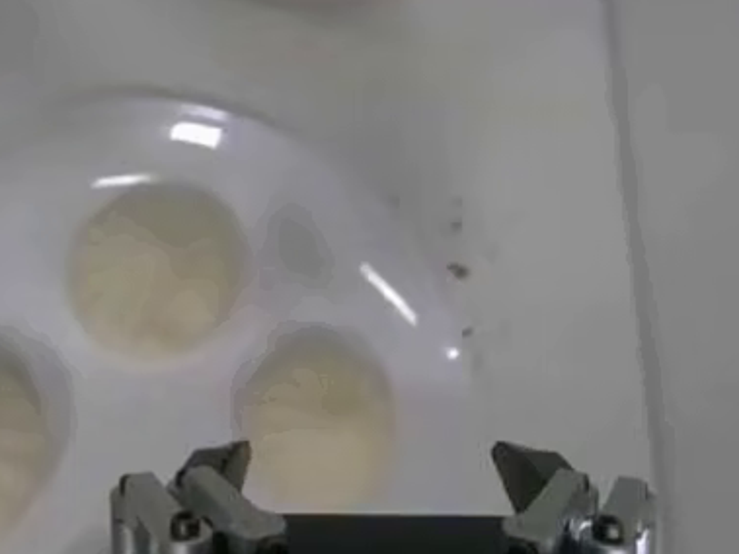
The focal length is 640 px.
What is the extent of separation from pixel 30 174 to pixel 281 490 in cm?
19.1

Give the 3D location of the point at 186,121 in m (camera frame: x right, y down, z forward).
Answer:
(-0.092, -0.077, 0.320)

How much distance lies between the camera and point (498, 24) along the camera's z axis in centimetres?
42.4

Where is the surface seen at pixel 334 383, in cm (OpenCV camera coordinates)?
(-1.9, 5.6, 33.2)

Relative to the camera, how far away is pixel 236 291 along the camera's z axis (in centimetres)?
32.2

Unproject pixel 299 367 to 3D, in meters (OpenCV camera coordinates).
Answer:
(-0.037, 0.047, 0.327)

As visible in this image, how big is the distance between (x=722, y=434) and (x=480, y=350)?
171 mm

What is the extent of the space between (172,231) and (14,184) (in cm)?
7.3

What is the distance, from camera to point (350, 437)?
0.33 metres

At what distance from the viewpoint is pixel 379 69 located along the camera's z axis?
38.2 centimetres

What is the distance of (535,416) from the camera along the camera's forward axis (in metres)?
0.38

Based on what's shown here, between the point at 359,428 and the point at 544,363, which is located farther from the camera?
the point at 544,363

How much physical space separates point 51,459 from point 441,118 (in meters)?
0.28

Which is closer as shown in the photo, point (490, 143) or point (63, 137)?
point (63, 137)

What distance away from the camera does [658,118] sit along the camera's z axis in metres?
0.46

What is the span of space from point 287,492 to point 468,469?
103 millimetres

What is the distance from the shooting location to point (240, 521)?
0.15 meters

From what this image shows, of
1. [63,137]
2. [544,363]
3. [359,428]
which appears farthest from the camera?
[544,363]

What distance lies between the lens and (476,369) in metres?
0.36

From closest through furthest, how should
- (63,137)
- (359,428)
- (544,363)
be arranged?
(63,137)
(359,428)
(544,363)

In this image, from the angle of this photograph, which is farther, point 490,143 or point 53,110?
point 490,143

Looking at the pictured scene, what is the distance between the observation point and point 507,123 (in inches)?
16.17

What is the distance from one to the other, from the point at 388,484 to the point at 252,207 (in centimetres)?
16.1
